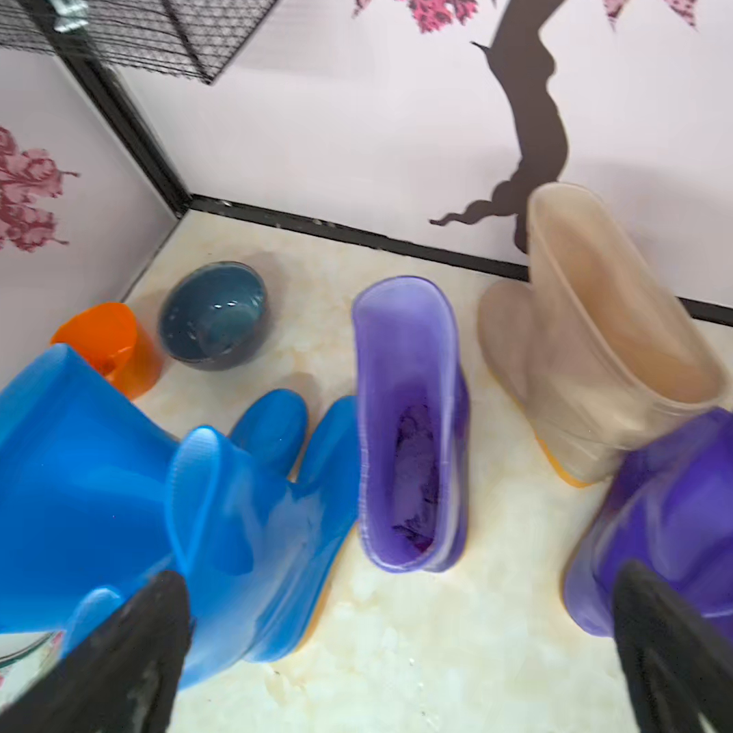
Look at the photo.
1. Give the horizontal offset in the image from the fingertips to the beige boot located at [596, 351].
1. right by 115 mm
2. left by 115 mm
1. right by 115 mm
2. the depth at the beige boot located at [596, 351]?
1. 272 mm
2. 477 mm
1. 272 mm
